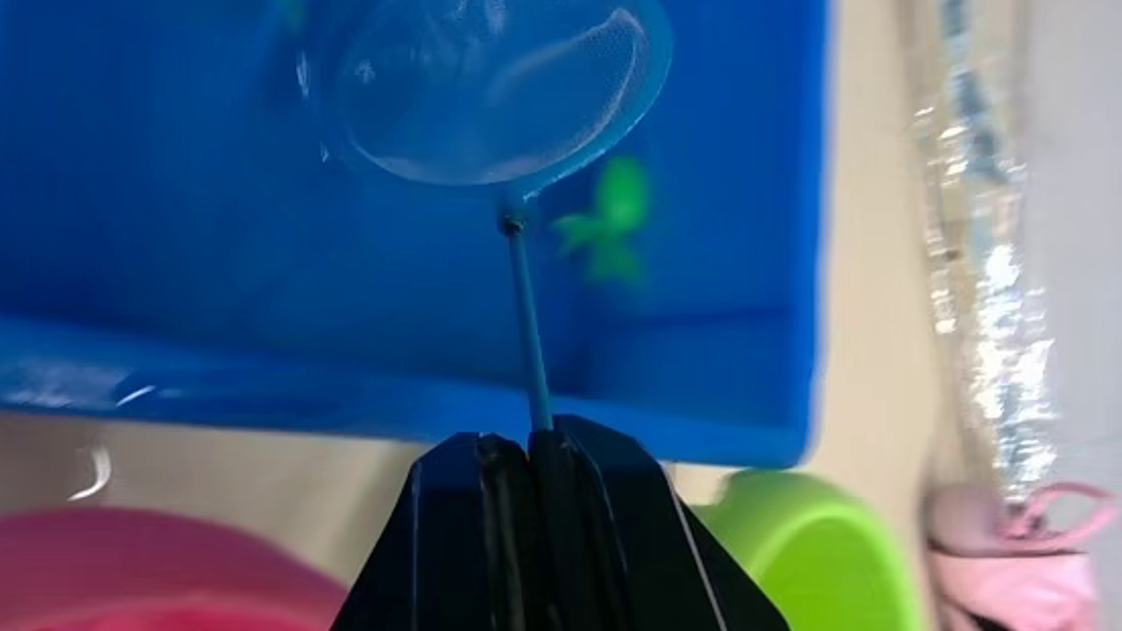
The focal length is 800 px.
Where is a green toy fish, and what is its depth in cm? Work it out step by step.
Position in the image: (605, 232)
Opposite edges: (565, 215), (646, 222)
Span in the image = sqrt((646 - 565)^2 + (222 - 215)^2) = 81 px
Actual span: about 2.4 cm
Distance from the camera = focal length * actual span / span in the image = 800 * 2.4 / 81 = 23.7 cm
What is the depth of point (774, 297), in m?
0.207
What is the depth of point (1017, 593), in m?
0.426
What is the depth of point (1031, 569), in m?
0.421
